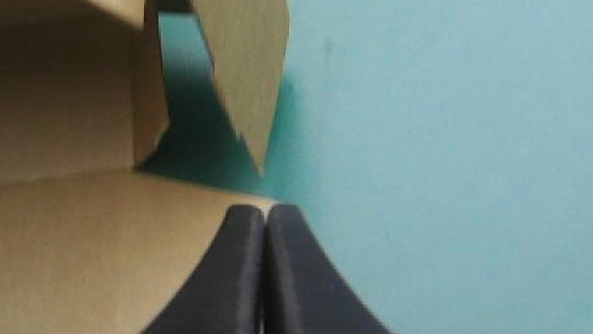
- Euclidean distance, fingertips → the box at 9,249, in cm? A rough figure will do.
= 29
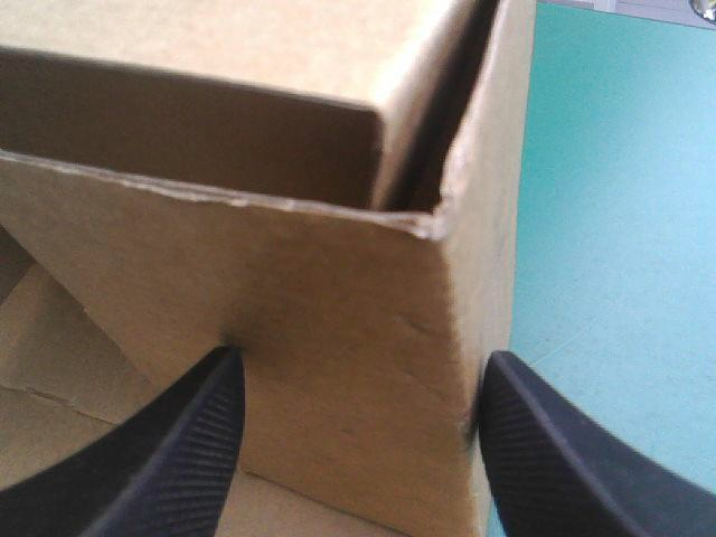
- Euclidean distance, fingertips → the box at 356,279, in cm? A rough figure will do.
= 5
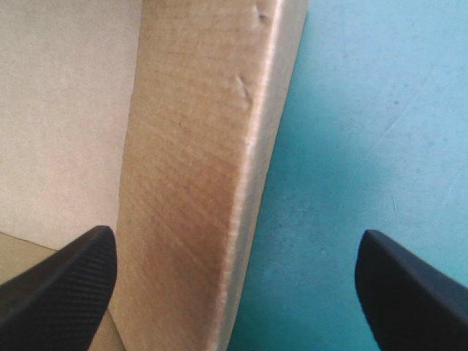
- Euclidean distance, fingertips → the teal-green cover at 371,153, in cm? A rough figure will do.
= 11
